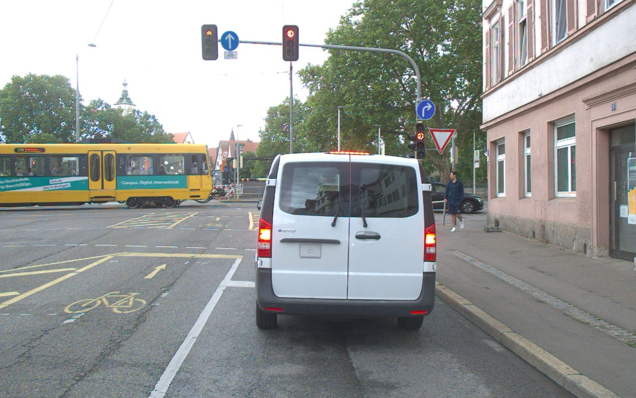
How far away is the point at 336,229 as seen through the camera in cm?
543

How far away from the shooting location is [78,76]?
45550 millimetres

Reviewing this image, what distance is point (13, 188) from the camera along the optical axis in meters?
29.6

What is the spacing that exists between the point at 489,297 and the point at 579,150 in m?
6.24

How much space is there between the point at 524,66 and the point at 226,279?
1104 cm

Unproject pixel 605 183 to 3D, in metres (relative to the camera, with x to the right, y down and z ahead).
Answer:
(5.84, -0.30, 11.38)

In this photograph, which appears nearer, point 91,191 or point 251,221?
point 251,221

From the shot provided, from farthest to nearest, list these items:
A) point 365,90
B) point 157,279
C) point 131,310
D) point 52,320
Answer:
point 365,90
point 157,279
point 131,310
point 52,320

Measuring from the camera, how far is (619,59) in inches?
410

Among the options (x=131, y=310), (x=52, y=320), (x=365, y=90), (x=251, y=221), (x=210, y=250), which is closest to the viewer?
(x=52, y=320)

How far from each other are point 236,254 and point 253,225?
7.07 meters

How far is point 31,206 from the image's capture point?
30.0 meters

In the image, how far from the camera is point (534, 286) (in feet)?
28.8

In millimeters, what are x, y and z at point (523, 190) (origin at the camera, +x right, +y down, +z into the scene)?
(5936, -225, 16209)

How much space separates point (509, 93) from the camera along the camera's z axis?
1692cm

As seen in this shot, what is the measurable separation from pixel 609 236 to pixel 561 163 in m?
3.02

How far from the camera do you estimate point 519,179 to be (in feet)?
53.6

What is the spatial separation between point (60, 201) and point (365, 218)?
28.6 m

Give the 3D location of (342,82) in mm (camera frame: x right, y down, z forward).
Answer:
(1912, -8763, 44302)

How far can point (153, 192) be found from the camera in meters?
31.1

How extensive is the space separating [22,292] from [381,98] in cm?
3576

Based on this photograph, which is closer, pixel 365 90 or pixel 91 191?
pixel 91 191
